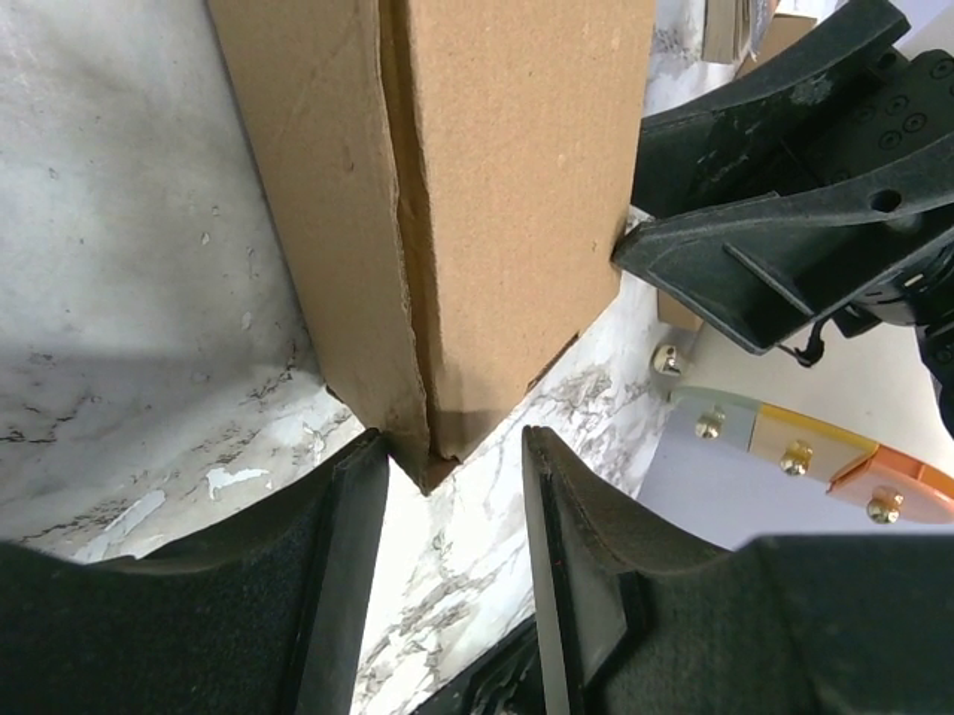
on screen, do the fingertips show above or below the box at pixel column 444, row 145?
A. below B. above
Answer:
A
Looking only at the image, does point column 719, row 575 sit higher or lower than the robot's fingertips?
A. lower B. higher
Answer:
A
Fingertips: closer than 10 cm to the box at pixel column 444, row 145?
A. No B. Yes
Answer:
B
